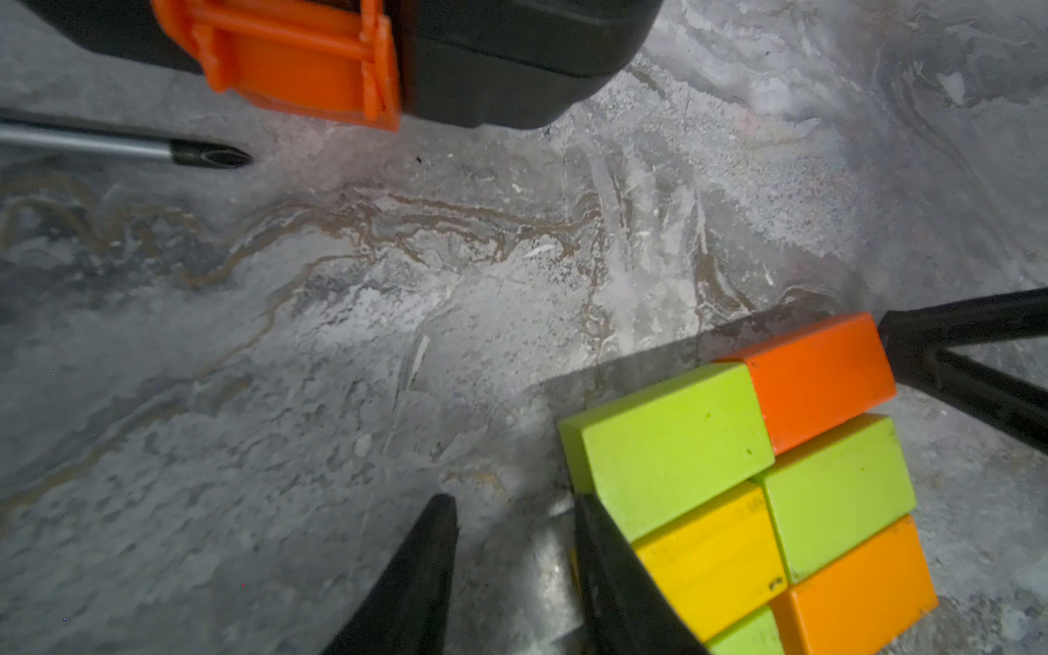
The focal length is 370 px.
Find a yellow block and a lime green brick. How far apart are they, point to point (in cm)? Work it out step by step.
Yellow block: at (711, 558), depth: about 9.6 cm
Lime green brick: at (660, 448), depth: about 9.7 cm
Difference in the image plane: about 3.0 cm
Depth difference = 9.7 - 9.6 = 0.1 cm
Total distance = sqrt(difference in the image plane^2 + depth difference^2) = sqrt(3.0^2 + 0.1^2) = 3.0 cm
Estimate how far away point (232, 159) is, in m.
0.090
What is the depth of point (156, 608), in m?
0.078
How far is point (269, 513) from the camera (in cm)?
8.5
